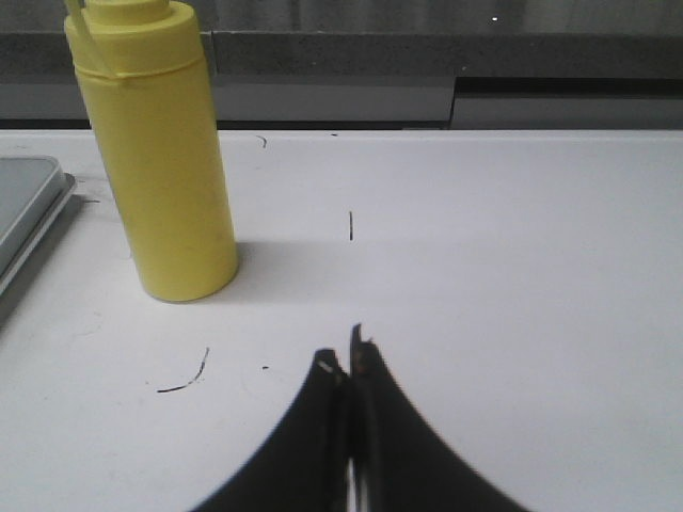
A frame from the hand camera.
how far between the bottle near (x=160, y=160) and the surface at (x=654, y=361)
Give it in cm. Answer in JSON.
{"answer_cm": 28.7}
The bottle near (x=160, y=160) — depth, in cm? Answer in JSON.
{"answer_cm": 26.7}
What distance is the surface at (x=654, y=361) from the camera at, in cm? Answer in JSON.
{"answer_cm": 29.4}
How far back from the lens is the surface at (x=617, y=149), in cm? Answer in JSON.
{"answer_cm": 49.5}
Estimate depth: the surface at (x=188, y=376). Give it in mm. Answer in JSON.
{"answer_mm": 284}
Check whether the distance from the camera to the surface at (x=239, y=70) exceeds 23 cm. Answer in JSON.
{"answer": true}
